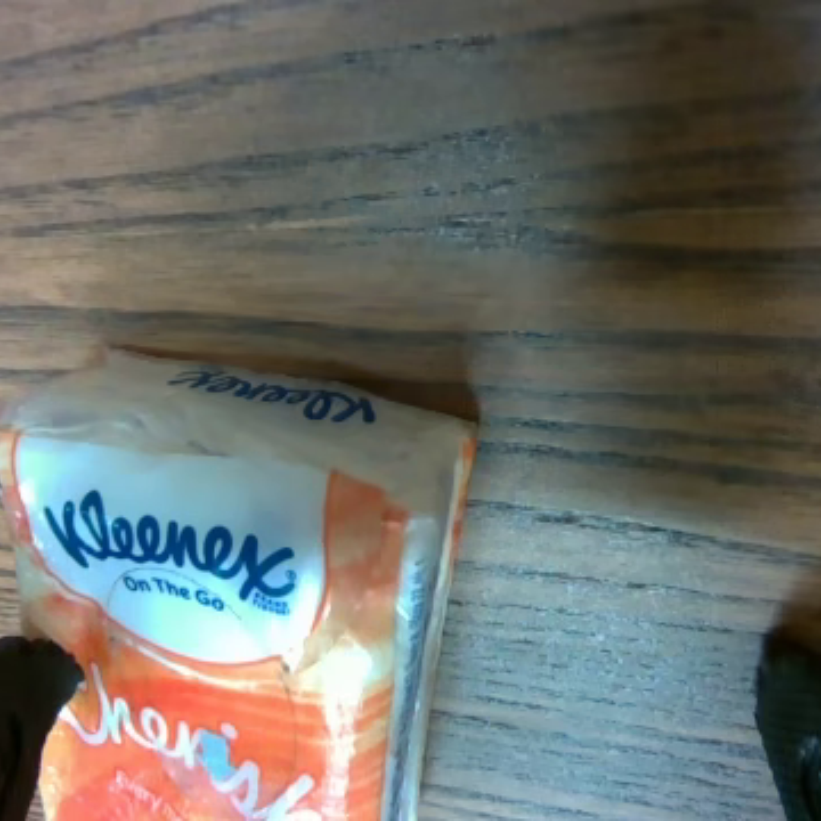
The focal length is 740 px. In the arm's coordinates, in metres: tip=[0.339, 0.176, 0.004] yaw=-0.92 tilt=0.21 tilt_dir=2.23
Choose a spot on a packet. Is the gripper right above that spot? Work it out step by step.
Packet: pixel (231, 500)
Going straight down, the gripper lands at: (409, 678)
Gap right in the image ≈ -0.017 m
Gap up in the image ≈ 0.031 m
Image right, in the arm's axes = (cos(yaw), sin(yaw)) = (cos(-0.92), sin(-0.92)) = (0.606, -0.796)
Image up, in the arm's axes = (-sin(yaw), cos(yaw)) = (0.796, 0.606)
Move = gap right × image right + gap up × image up = -0.017 × (0.606, -0.796) + 0.031 × (0.796, 0.606) = (0.014, 0.032) m
New position = tip + move = (0.339, 0.176) + (0.014, 0.032) = (0.353, 0.208) m
Distance to move = √(0.014² + 0.032²) = 0.035 m
Lined up (within 0.02 m)? 0.035 ≥ 0.02, so no
